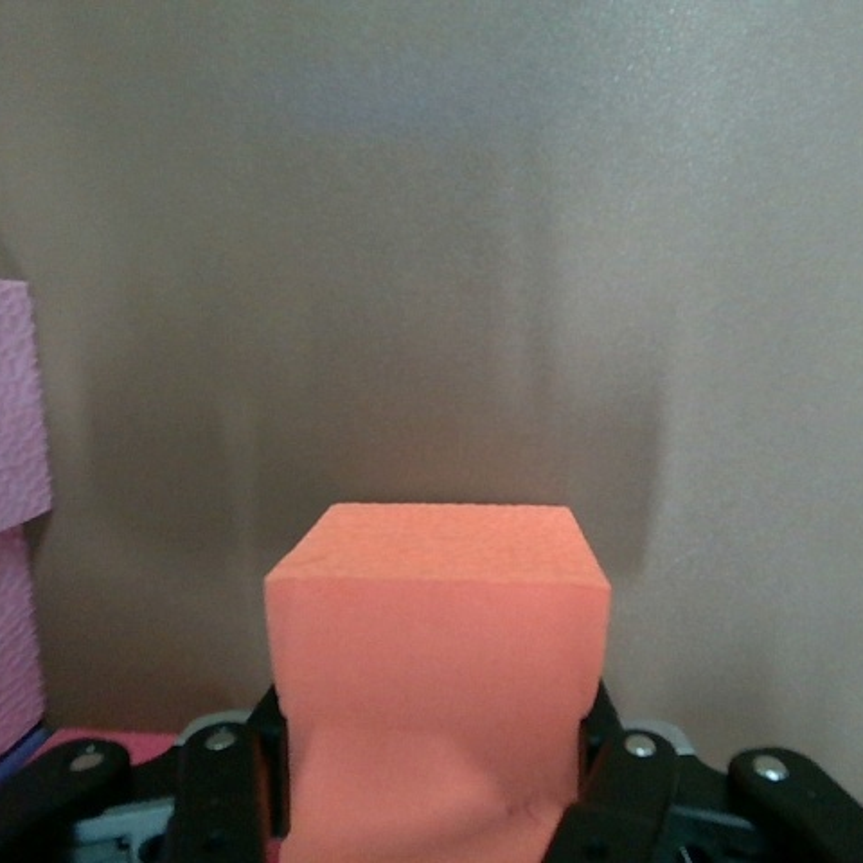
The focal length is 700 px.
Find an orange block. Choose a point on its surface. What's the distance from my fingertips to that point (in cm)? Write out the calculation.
Where the fingertips would meet: at (445, 702), depth ≈ 16.4 cm
Orange block: at (437, 630), depth ≈ 11.9 cm
Ahead = object depth - fingertip depth = 11.9 - 16.4 = -4.5 cm
Right of the fingertips ≈ 0.2 cm
Down from the fingertips ≈ -3.0 cm
Distance = √(ahead² + right² + down²) = √((-4.5)² + 0.2² + (-3.0)²) = 5.4 cm
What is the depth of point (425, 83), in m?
0.16
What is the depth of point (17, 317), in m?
0.17
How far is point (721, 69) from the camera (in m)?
0.16
